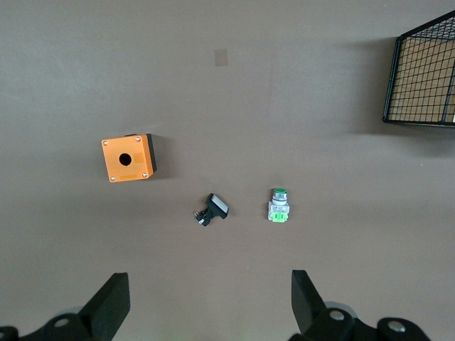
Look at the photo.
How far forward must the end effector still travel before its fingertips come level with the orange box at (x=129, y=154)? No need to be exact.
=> 0.32 m
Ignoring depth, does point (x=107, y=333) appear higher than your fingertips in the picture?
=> No
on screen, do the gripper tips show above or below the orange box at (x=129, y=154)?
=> Below
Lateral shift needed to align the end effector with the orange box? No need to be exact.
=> Left by 0.17 m
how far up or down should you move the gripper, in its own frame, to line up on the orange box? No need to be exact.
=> Up by 0.07 m
